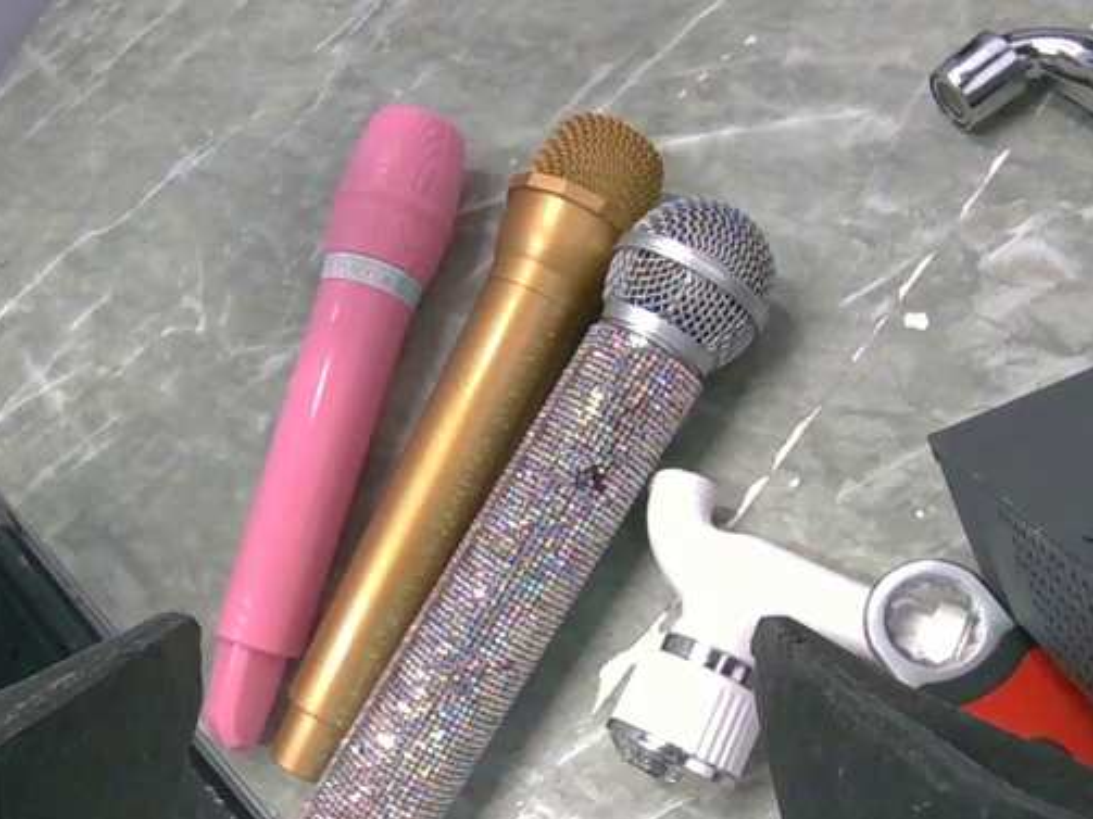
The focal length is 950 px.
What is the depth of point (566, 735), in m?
0.293
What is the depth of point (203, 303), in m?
0.413
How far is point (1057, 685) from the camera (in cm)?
21.2
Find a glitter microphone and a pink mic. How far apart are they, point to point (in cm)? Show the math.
Glitter microphone: at (692, 261), depth: about 26.6 cm
Pink mic: at (398, 190), depth: about 32.9 cm
Gap in the image plane: about 10.0 cm
Depth gap = 32.9 - 26.6 = 6.3 cm
Total distance = sqrt(gap in the image plane^2 + depth gap^2) = sqrt(10.0^2 + 6.3^2) = 11.8 cm
